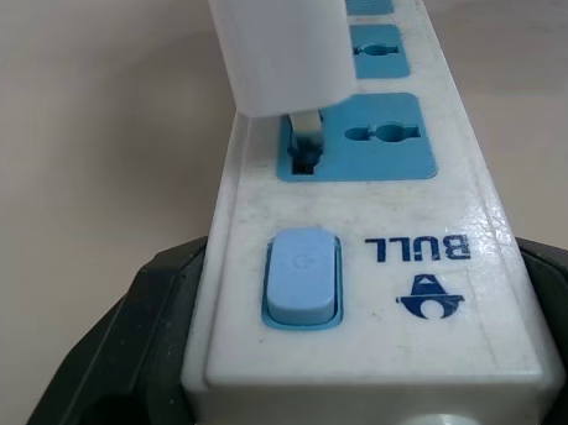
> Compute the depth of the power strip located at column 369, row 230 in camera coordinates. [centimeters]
Approximately 8.8 centimeters.
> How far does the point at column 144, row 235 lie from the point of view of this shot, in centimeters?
Close to 13.2 centimeters.
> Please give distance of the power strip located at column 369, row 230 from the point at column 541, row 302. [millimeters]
Approximately 31 millimeters.
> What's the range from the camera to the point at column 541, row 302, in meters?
I'd say 0.077 meters.
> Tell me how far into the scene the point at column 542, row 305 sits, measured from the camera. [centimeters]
7.6 centimeters from the camera.
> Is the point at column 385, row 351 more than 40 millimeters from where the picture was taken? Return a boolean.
True
